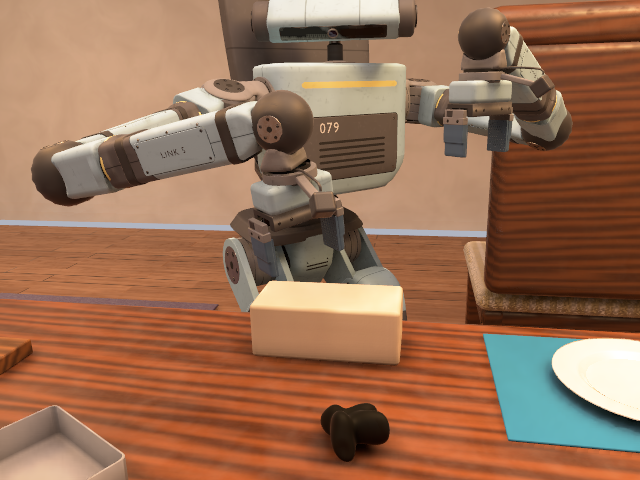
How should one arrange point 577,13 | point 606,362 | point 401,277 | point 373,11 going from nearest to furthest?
point 606,362, point 373,11, point 577,13, point 401,277

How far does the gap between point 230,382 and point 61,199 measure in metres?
0.39

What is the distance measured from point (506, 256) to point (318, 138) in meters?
0.79

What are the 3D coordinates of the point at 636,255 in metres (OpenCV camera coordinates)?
(0.943, 0.046, 1.590)

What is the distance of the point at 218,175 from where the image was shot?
16.290 ft

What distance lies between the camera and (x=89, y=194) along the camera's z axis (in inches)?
30.67

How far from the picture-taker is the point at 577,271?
64.34 inches

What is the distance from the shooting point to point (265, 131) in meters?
0.62

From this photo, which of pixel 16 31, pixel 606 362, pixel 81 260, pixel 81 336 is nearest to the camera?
pixel 606 362

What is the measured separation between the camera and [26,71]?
16.504ft

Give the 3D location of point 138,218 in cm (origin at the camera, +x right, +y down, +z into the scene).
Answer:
(-178.3, -21.1, 524.0)

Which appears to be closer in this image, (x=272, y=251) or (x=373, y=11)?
(x=272, y=251)

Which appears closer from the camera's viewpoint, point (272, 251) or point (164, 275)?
point (272, 251)

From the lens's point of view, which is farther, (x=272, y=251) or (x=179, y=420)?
(x=179, y=420)

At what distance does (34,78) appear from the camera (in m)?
5.04

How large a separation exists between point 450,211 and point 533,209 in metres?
3.10

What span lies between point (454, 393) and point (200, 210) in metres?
4.51

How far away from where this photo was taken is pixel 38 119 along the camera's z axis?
514.4 centimetres

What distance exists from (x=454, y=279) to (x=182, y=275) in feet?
6.10

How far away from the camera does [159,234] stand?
4812 millimetres

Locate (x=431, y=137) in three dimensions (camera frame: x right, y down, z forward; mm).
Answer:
(945, -869, 4522)

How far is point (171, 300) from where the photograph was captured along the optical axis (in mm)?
3286

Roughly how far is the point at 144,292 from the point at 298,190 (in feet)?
9.87
